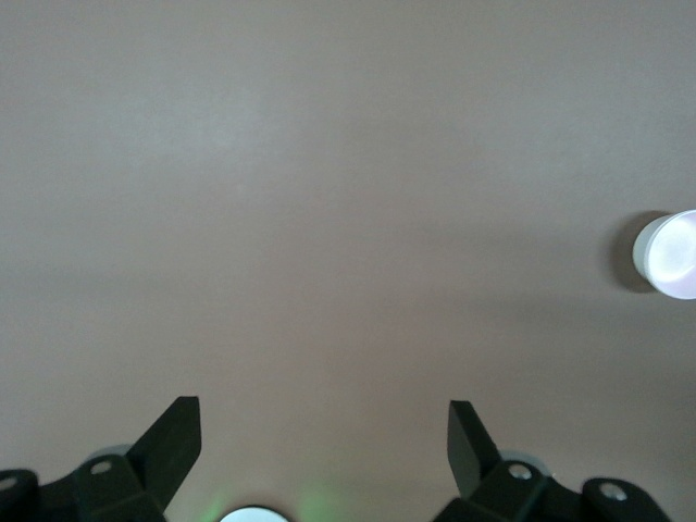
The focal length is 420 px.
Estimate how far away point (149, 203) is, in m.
0.600
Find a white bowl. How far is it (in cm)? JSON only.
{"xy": [666, 245], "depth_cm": 57.5}
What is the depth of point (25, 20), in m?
0.554
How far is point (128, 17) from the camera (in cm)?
55.0
